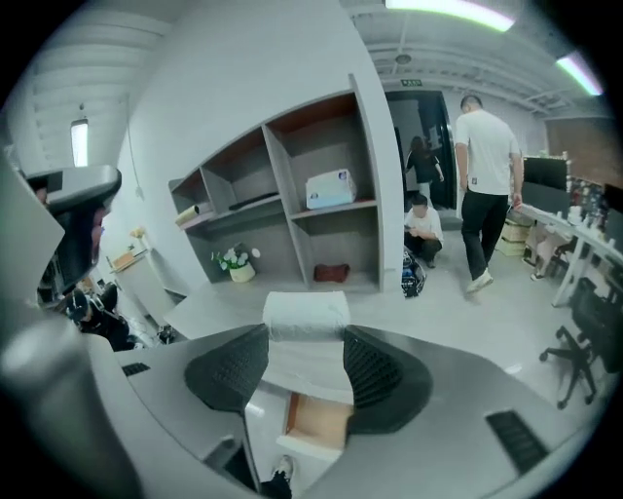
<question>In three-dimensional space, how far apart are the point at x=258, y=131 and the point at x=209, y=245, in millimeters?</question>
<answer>652 millimeters</answer>
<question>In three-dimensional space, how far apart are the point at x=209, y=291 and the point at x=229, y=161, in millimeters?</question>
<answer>614 millimeters</answer>
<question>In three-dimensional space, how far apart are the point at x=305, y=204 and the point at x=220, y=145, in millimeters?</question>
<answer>446 millimeters</answer>
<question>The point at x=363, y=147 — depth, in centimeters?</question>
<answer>36.9 centimeters</answer>
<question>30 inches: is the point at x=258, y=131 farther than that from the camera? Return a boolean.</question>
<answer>false</answer>
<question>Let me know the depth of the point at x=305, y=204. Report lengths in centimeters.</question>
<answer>49.8 centimeters</answer>
